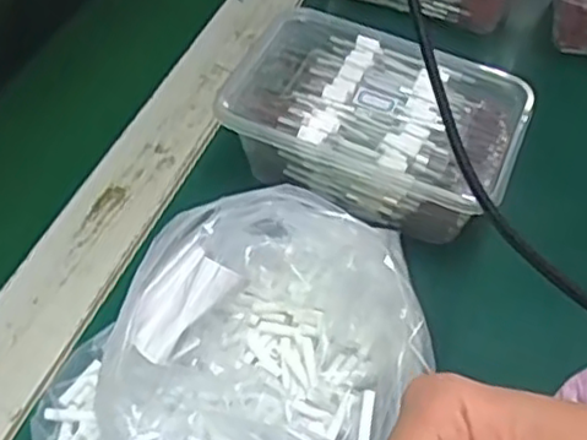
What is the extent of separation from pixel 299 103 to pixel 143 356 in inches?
7.09

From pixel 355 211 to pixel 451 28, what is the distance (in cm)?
20.6

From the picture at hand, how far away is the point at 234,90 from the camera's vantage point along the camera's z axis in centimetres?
46.5

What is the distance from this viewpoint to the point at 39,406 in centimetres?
38.8

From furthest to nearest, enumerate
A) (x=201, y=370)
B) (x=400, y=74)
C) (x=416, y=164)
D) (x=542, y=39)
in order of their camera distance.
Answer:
(x=542, y=39) > (x=400, y=74) > (x=416, y=164) > (x=201, y=370)

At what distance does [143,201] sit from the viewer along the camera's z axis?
485mm

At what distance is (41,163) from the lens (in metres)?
1.28

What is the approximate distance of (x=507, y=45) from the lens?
1.988 feet

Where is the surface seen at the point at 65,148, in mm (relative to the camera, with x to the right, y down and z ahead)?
(-347, -110, 1277)

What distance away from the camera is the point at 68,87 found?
1254mm

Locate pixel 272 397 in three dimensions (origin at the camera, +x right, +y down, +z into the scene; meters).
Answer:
(-0.010, 0.086, 0.390)

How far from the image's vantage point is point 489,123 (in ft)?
1.54

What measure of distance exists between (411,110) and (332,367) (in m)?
0.16

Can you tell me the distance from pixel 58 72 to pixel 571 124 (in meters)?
0.88

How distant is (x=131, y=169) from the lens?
50.2 centimetres

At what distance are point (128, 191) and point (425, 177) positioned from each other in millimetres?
181

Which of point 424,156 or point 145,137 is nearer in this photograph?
point 424,156

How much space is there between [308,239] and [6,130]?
0.99 meters

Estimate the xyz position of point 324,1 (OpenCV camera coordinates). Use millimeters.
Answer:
(24, -170, 621)

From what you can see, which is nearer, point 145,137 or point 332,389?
point 332,389

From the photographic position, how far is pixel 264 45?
0.49 metres

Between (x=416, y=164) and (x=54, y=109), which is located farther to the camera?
(x=54, y=109)

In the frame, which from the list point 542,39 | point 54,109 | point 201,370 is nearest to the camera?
point 201,370
